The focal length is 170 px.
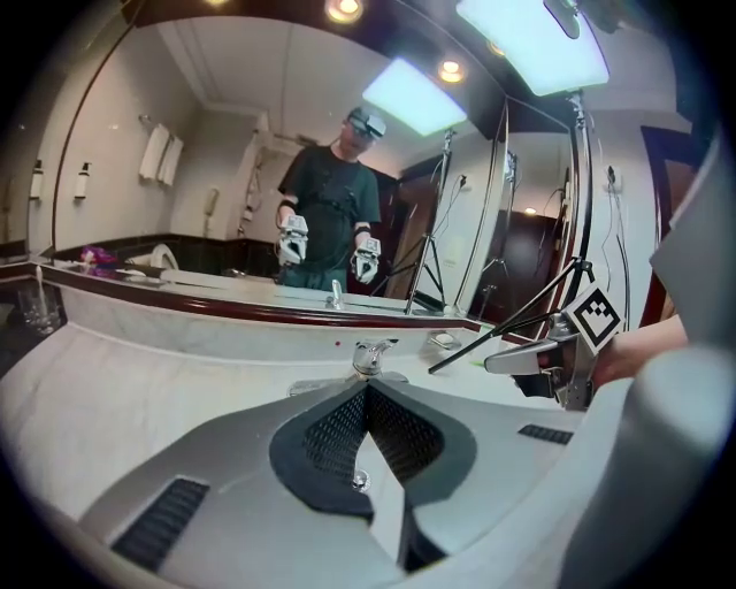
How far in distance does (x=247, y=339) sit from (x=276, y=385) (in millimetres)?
105

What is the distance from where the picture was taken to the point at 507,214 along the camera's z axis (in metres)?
0.711

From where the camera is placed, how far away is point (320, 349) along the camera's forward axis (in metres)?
0.369

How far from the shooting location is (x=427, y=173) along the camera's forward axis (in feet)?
4.662

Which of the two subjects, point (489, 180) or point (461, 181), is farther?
point (461, 181)

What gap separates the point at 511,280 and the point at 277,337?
0.993 m

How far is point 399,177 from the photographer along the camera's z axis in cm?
164.9

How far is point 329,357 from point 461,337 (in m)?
0.488

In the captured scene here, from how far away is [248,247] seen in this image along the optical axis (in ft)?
5.772

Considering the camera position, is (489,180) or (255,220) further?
(255,220)

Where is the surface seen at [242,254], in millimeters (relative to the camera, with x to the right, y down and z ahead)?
(-1443, -437, 1765)

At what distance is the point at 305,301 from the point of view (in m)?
0.703

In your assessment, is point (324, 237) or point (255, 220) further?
point (255, 220)

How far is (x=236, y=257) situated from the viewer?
163.2 centimetres

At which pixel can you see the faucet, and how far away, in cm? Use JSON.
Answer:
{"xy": [368, 359], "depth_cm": 29.0}

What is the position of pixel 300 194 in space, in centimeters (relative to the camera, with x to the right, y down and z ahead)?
(-31.7, -47.9, 76.1)

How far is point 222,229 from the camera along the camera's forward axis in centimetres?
123.4

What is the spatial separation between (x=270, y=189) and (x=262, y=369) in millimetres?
2092
